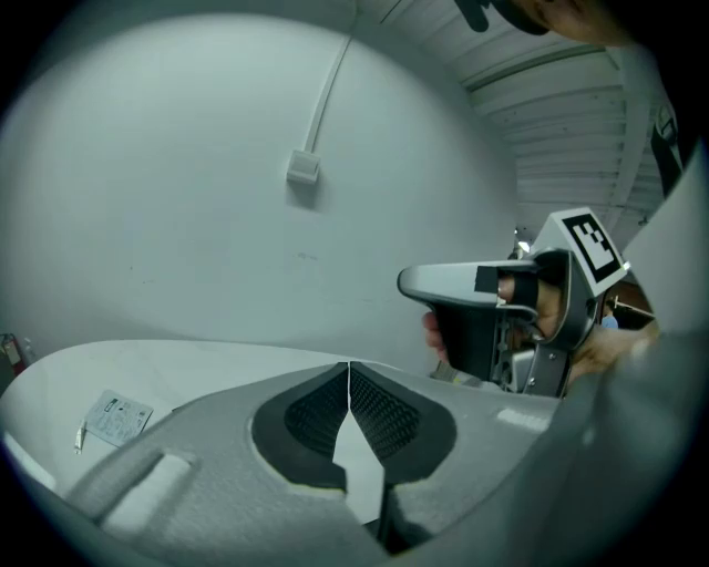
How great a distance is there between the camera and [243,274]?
0.45 meters

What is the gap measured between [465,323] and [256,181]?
0.57 m

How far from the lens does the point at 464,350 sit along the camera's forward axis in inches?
4.81

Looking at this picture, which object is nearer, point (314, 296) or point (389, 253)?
point (314, 296)

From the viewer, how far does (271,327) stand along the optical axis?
0.52 meters

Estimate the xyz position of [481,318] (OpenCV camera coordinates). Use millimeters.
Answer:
(100, 28, 110)

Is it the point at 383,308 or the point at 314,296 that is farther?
the point at 383,308

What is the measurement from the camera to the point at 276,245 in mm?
471

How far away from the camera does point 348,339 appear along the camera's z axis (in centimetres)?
65.6

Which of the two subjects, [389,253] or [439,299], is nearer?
[439,299]

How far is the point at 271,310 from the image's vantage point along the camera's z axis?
50.6 centimetres

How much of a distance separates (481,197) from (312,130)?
3.510 feet

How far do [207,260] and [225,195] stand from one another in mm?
195

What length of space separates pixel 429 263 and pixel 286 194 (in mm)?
668

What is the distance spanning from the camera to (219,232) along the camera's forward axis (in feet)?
1.29

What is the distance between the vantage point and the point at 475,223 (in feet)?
2.89

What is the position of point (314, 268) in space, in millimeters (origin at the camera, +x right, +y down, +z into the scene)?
(-127, -45, 536)
